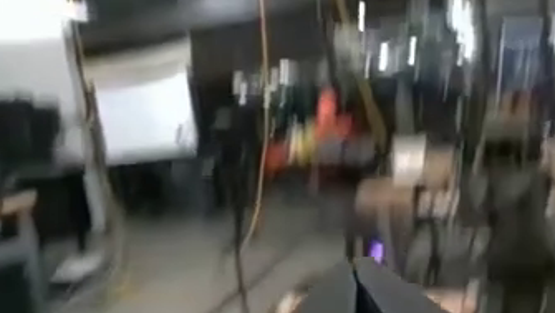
Which one is deeper in the image, pixel <391, 292> or pixel <302, 70>?
Answer:
pixel <302, 70>
Any idea how far pixel <116, 120> is from pixel <391, 292>?
Answer:
4.67 m
What is the distance between the camera and pixel <335, 73>?
Answer:
4.07 m
Between pixel <284, 14> and pixel <335, 73>, what's the distance?
Answer:
0.62 m
Checking: how far is pixel <118, 19> from my camera right now?
Answer:
4.56 m
Report the point-to-point distance between pixel <302, 70> and pixel <204, 53>.
Answer:
0.83 m
Given 8 m, is pixel <284, 14> nearer the camera than that?
Answer:
yes
